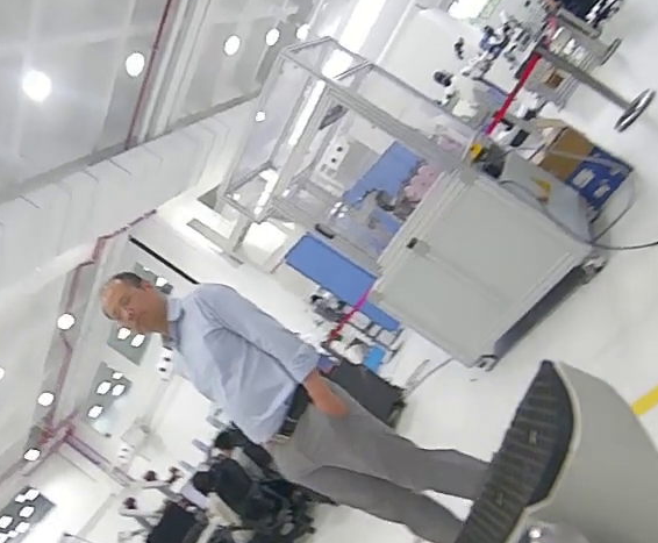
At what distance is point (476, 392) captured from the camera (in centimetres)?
360.5

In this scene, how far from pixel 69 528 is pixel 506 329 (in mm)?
4580

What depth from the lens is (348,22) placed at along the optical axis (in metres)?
6.378

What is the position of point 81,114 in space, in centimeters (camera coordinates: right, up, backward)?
(-206.0, 138.1, -471.6)

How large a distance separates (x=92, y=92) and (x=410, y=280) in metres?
3.150

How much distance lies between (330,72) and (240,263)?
2970mm

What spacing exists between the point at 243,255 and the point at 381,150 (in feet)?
8.817

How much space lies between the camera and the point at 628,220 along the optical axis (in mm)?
3399

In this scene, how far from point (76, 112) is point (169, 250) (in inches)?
69.02

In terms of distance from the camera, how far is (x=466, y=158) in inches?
129.35

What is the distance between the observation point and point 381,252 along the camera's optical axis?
12.011 feet

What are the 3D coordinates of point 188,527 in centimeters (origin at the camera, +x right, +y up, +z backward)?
(-123.8, -240.8, -489.5)

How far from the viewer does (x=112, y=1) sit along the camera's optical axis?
4.430 m

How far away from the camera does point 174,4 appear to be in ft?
16.568

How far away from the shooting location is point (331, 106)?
3.294 m

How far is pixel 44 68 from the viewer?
13.394ft

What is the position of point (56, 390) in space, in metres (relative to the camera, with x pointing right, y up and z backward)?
(-2.787, -1.193, -5.381)
